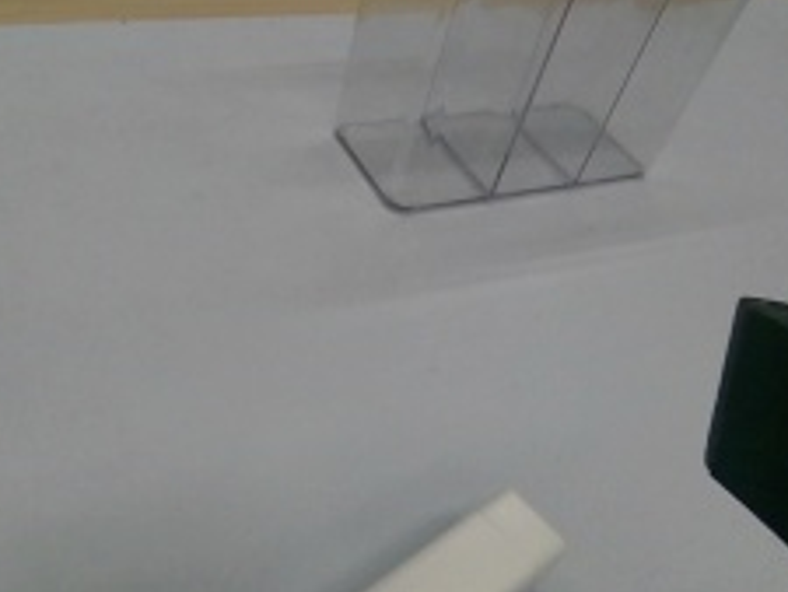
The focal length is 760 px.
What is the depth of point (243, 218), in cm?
26.8
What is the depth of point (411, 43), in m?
0.253
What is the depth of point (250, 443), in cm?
20.3
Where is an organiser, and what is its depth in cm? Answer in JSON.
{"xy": [555, 1], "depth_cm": 23.6}
